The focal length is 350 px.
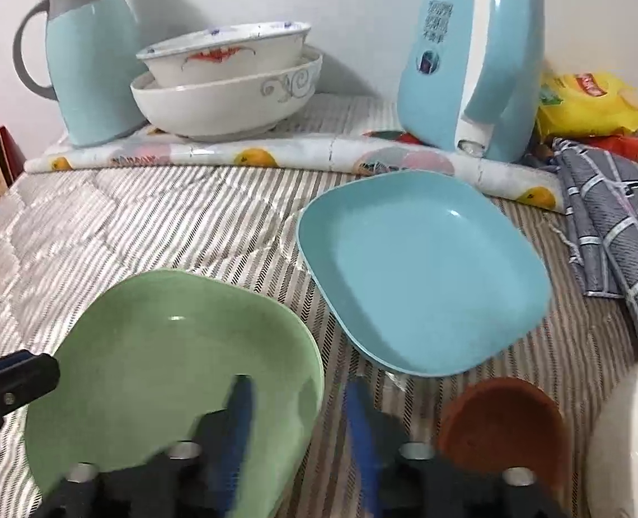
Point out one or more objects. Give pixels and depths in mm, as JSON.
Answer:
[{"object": "blue kettle", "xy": [467, 63], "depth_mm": 230}, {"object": "blue plate", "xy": [422, 264], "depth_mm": 213}, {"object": "pale blue jug", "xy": [91, 57], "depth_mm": 272}, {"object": "rolled fruit-print sheet", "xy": [237, 155], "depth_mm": 279}, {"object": "brown bowl", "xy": [506, 420], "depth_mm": 135}, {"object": "green plate", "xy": [181, 358], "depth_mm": 168}]

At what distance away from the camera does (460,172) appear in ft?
0.836

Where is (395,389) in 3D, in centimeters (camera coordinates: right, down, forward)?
(4.0, 6.6, 16.6)

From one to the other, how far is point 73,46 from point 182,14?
153 mm

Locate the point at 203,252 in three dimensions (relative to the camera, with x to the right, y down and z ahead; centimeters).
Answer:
(-7.9, -0.6, 22.8)

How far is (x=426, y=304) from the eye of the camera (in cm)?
19.5

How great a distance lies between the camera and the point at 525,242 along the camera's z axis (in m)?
0.196

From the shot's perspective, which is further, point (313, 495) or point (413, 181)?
point (413, 181)

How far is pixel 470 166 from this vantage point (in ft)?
0.833

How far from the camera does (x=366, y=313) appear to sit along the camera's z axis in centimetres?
19.0

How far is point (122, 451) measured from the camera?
0.437 ft

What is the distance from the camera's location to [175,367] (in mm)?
165

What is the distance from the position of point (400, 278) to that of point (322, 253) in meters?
0.050

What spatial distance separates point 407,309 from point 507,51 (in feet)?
0.606

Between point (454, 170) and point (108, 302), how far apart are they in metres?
0.261

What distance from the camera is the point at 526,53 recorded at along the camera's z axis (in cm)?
17.2

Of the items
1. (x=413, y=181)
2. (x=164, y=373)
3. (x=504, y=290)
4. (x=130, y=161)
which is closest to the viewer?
(x=164, y=373)

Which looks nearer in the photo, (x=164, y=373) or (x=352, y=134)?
(x=164, y=373)
